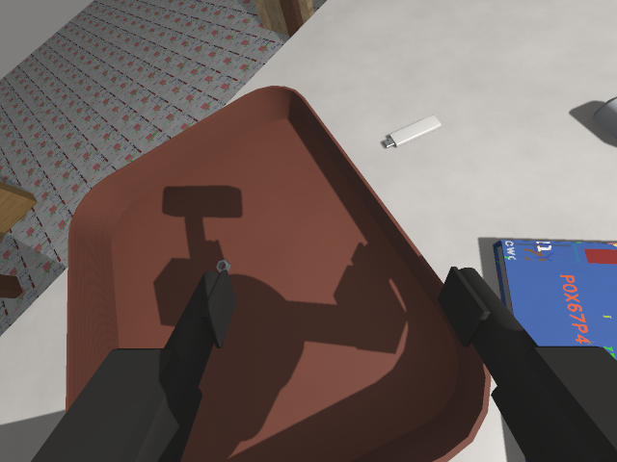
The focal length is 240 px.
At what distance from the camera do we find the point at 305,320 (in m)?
0.169

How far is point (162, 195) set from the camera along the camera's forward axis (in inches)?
9.84

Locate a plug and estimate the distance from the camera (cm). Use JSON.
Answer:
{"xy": [413, 132], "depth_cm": 20.0}

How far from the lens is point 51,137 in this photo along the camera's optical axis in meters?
1.822

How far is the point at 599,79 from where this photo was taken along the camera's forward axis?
18.3cm

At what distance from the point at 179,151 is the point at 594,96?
0.350 meters

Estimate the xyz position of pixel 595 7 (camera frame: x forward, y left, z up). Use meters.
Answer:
(0.206, -0.251, 0.196)

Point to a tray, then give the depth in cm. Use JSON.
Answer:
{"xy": [303, 286], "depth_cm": 17.8}

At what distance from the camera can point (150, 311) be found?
0.666ft

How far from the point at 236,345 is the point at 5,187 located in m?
2.236

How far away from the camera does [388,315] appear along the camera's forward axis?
0.157 m

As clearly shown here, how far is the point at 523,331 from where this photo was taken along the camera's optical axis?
0.261ft

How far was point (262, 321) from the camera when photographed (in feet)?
0.578

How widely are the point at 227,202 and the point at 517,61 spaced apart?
0.945 ft

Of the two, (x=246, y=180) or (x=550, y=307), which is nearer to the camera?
(x=550, y=307)

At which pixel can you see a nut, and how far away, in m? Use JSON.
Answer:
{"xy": [221, 265], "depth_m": 0.200}

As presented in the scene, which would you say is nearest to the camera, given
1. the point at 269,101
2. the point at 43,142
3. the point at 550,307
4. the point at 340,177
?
the point at 550,307

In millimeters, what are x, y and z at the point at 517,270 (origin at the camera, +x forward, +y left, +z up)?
(141, -125, -24)

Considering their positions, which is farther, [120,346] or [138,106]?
[138,106]

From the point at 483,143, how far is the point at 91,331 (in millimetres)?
342
